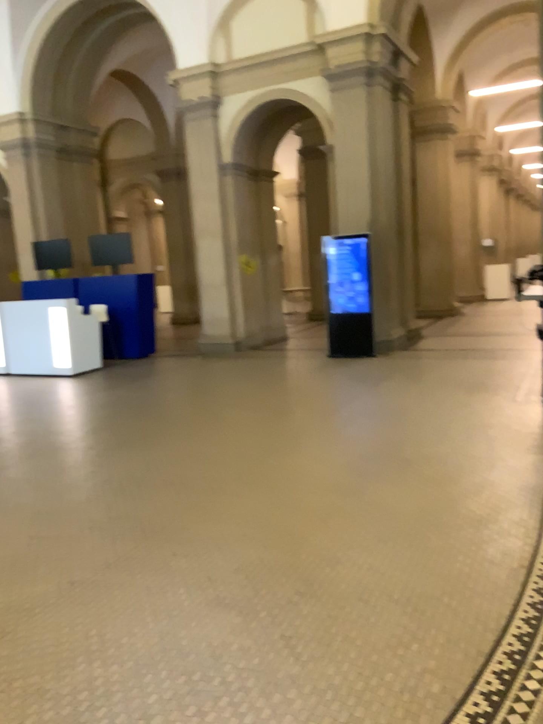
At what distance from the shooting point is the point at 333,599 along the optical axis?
257 centimetres

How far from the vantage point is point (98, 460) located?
467 centimetres

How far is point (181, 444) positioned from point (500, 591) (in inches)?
118

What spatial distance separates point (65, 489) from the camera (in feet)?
13.5

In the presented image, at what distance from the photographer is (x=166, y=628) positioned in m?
2.45

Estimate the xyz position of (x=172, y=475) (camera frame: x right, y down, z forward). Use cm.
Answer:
(-70, 81, 426)

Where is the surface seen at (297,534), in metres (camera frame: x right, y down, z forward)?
(0.13, 0.93, 3.22)

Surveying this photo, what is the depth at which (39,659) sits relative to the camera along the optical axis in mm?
2318

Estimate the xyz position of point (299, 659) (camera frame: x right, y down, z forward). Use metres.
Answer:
(0.10, 1.09, 2.20)

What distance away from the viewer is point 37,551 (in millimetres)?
3219

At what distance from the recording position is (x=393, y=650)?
222 centimetres

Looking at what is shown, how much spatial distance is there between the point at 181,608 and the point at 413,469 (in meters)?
2.01

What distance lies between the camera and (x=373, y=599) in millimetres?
2551

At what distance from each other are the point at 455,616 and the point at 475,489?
137 centimetres

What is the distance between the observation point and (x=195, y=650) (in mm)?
2299

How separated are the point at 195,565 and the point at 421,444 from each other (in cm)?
222
